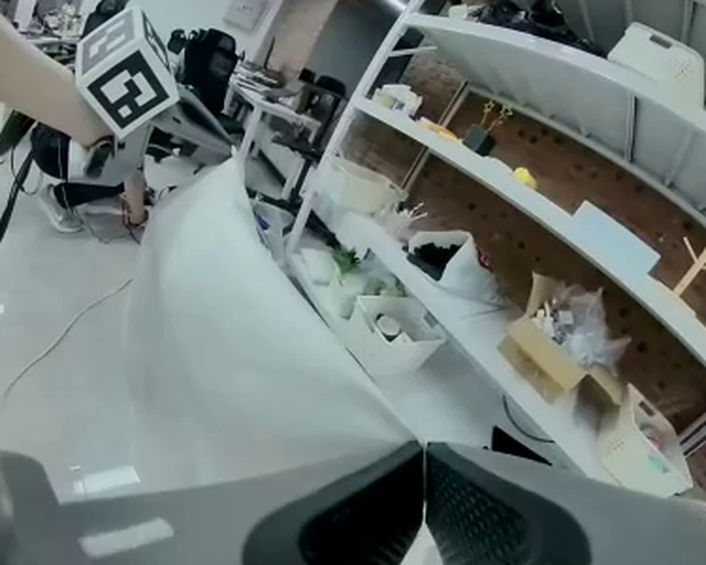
- What's the range from the camera to pixel 454,177 in millimeters?
- Relative to the camera, pixel 454,177 sits at a depth of 1518 millimetres.
- For this image, determine the depth of pixel 601,247. I need it in millimeters.
- Seen from the camera, pixel 601,247 lies at a depth of 496 millimetres.
- Say the depth of pixel 437,211. I need it in millimeters.
- From the viewpoint of this photo, pixel 437,211 is 1617 millimetres away.
- How much distance separates the camera from pixel 433,338 in millimeters?
- The picture puts pixel 433,338 at a depth of 1164 millimetres.
- Depth of pixel 539,432 from the viewer in millimeters?
- Pixel 539,432 is at a depth of 1050 millimetres.
- Who is nearer to the camera, pixel 441,328 or pixel 343,57?
- Comparing pixel 441,328 and pixel 343,57, the smaller distance from the camera belongs to pixel 441,328.
